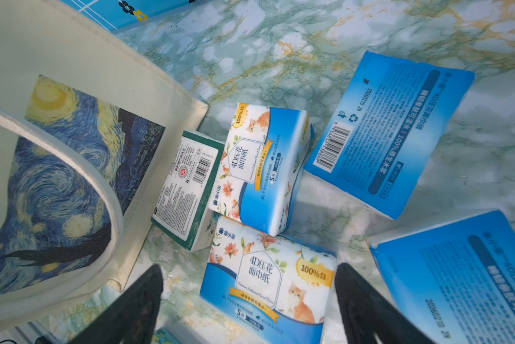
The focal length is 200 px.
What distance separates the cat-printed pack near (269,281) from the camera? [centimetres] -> 19.7 centimetres.
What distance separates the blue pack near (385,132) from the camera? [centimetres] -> 18.0 centimetres.
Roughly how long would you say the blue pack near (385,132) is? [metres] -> 0.129 metres.
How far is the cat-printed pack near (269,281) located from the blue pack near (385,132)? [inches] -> 6.7 inches.
